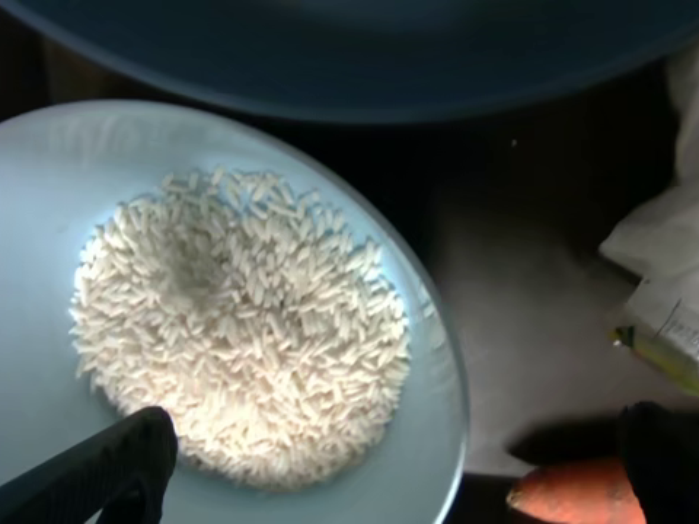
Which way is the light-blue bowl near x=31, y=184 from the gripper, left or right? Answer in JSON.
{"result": "left"}

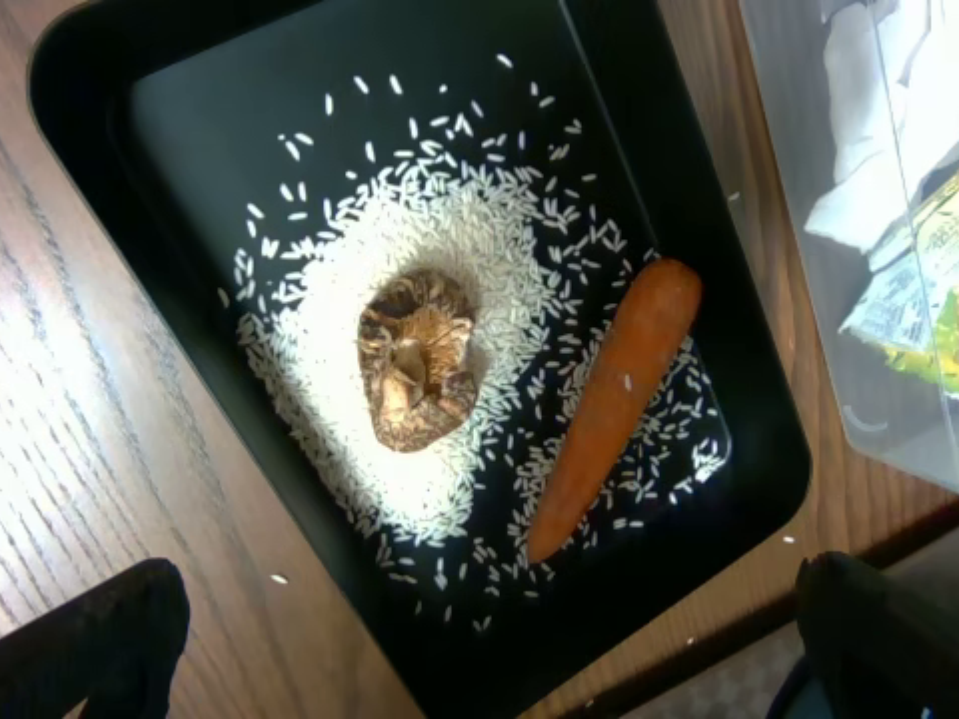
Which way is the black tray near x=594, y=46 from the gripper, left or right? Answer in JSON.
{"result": "right"}

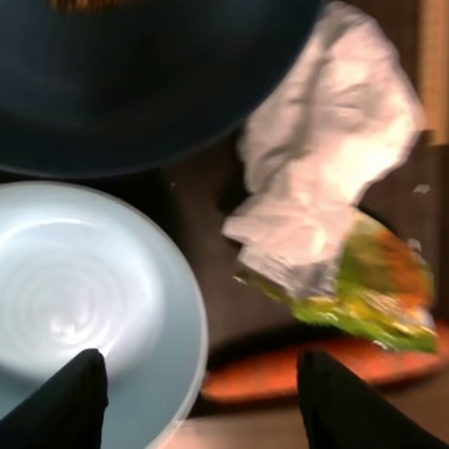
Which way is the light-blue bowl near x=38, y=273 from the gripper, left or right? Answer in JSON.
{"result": "left"}

